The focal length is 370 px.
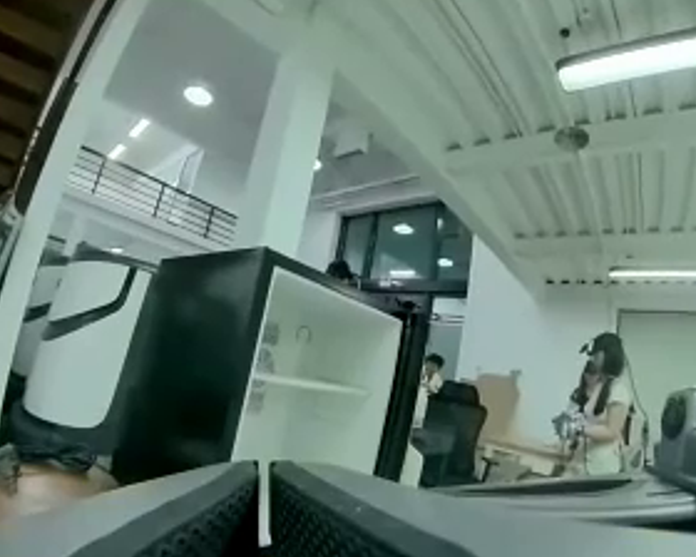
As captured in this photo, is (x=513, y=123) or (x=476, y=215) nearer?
(x=513, y=123)

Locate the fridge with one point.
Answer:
(302, 374)

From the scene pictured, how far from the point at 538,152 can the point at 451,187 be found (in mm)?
974

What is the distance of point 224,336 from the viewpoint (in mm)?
620

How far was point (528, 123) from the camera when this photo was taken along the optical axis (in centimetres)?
330.8

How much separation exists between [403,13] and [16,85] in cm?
287.6

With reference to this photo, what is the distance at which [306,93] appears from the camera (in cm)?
224.9

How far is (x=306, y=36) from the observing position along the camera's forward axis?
226.9cm

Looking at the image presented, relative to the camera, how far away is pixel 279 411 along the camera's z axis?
2.997 ft

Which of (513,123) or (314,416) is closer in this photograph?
(314,416)

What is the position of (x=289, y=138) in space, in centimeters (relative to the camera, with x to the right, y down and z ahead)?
(-32.5, -83.6, 212.2)

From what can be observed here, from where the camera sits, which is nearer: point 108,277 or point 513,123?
point 108,277

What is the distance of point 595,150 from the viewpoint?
3.080m

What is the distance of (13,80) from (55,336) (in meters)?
2.019

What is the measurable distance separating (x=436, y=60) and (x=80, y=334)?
310.7 cm

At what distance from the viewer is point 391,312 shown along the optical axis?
0.948 metres

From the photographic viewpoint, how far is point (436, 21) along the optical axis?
7.823ft

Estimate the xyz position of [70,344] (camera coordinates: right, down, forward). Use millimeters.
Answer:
(-1372, 338, 1529)
